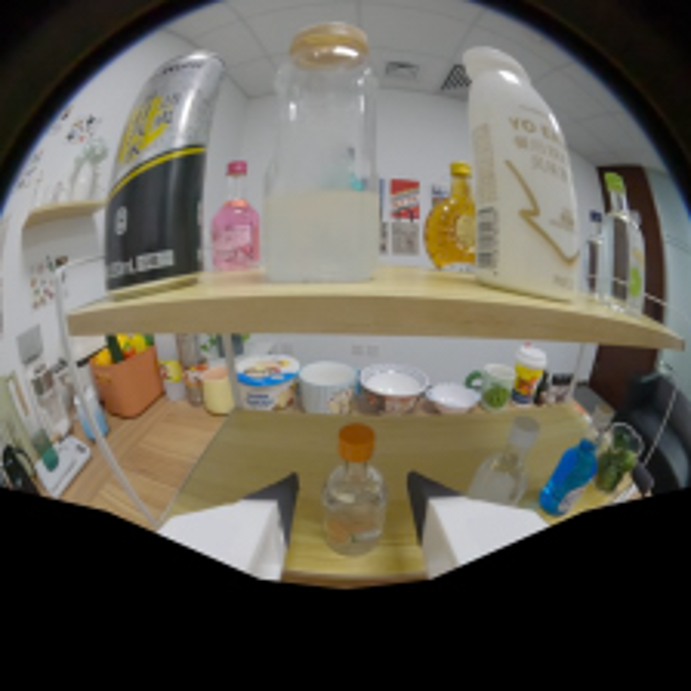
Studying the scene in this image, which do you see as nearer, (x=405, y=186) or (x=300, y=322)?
(x=300, y=322)

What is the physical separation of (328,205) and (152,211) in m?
0.073

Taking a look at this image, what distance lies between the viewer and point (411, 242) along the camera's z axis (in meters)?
1.738

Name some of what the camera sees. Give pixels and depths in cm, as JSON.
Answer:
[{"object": "orange cap", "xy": [356, 442], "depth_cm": 11.9}]

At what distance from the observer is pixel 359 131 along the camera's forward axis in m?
0.071

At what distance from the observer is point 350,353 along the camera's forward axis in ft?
6.654

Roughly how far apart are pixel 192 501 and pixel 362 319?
0.703ft

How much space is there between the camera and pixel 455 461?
22.8 centimetres

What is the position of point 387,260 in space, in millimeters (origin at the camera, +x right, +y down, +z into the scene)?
(287, -603, 1791)

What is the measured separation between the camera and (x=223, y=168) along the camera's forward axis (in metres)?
1.391

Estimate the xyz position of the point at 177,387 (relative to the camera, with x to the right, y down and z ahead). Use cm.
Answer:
(-42.5, 10.0, 58.1)

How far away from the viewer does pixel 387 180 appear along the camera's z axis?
1601 mm

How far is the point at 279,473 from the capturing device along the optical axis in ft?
0.710

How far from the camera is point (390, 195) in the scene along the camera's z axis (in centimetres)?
163.8

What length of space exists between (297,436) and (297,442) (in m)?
0.010

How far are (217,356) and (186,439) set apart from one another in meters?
0.861

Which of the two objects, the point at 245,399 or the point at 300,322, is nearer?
the point at 300,322

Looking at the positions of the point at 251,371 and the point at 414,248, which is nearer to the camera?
the point at 251,371
